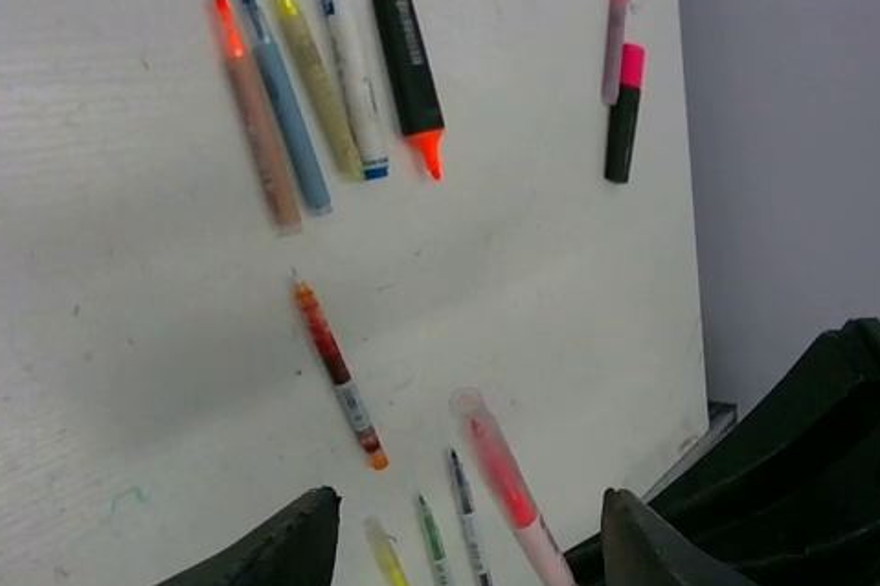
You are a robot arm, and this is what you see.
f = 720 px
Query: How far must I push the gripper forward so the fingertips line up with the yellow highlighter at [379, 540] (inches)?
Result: Close to 5 inches.
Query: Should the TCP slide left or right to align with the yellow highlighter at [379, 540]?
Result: The yellow highlighter at [379, 540]? left.
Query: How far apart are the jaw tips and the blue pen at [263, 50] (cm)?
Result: My estimate: 27 centimetres.
